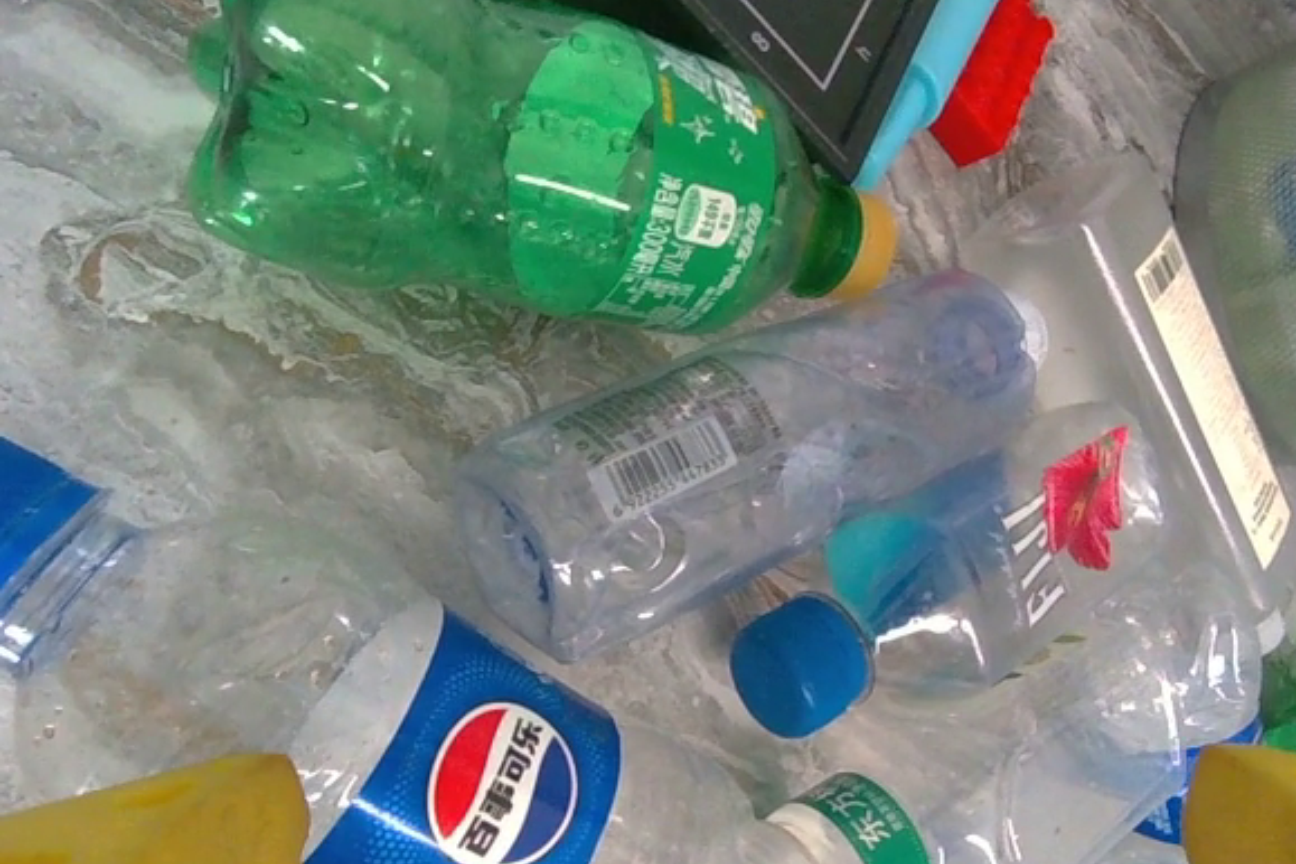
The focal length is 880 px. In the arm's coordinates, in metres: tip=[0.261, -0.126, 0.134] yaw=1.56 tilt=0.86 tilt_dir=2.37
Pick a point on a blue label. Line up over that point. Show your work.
Blue label: at (482, 793)
Spot straight below the gripper: (492, 725)
Gap right in the image ≈ -0.003 m
Gap up in the image ≈ -0.010 m
Image right, in the arm's axes = (cos(yaw), sin(yaw)) = (cos(1.56), sin(1.56)) = (0.011, 1.000)
Image up, in the arm's axes = (-sin(yaw), cos(yaw)) = (-1.000, 0.011)
Move = gap right · image right + gap up · image up = -0.003 · (0.011, 1.000) + (-0.010) · (-1.000, 0.011) = (0.010, -0.003) m
Target = tip + move = (0.261, -0.126) + (0.010, -0.003) = (0.271, -0.129) m
Length of the move = √(0.010² + (-0.003)²) = 0.010 m
Lined up already (within 0.02 m)? 0.010 < 0.02, so yes
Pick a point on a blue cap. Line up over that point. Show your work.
Blue cap: at (800, 663)
Spot straight below the gripper: (492, 725)
Gap right in the image ≈ 0.080 m
Gap up in the image ≈ 0.005 m
Image right, in the arm's axes = (cos(yaw), sin(yaw)) = (cos(1.56), sin(1.56)) = (0.011, 1.000)
Image up, in the arm's axes = (-sin(yaw), cos(yaw)) = (-1.000, 0.011)
Move = gap right · image right + gap up · image up = 0.080 · (0.011, 1.000) + 0.005 · (-1.000, 0.011) = (-0.004, 0.080) m
Target = tip + move = (0.261, -0.126) + (-0.004, 0.080) = (0.257, -0.046) m
Length of the move = √((-0.004)² + 0.080²) = 0.080 m
Lined up already (within 0.02 m)? 0.080 ≥ 0.02, so no
